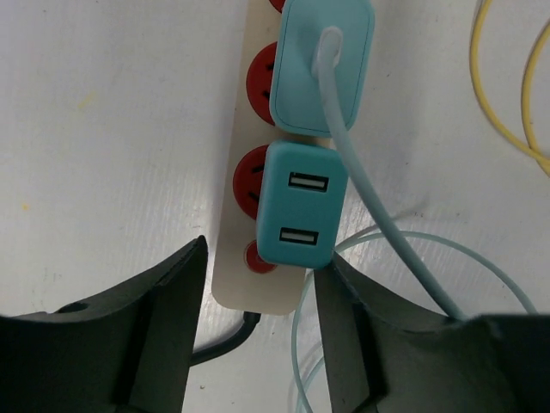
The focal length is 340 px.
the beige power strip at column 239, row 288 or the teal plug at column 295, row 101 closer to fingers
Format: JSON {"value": "beige power strip"}
